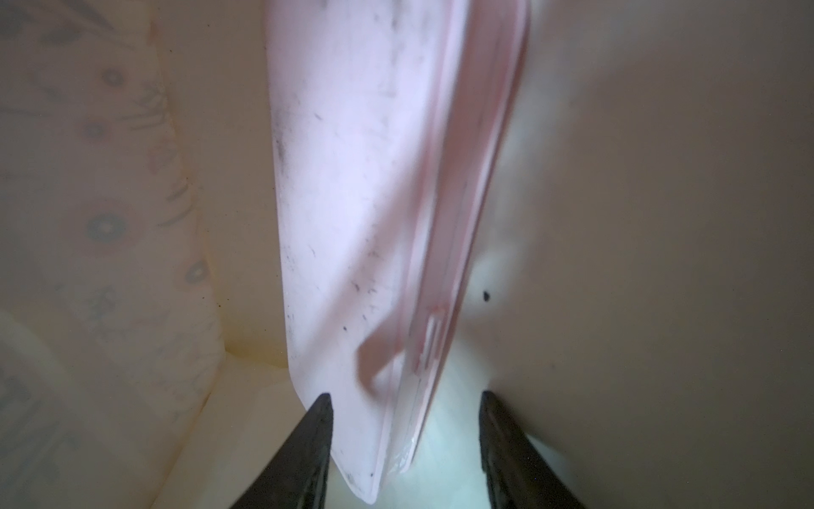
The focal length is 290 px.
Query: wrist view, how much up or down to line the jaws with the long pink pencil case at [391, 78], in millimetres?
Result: up 91 mm
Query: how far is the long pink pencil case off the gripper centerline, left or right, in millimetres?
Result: left 3 mm
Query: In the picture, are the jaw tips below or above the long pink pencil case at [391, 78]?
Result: below
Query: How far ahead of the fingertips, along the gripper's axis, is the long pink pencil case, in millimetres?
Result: 6 mm
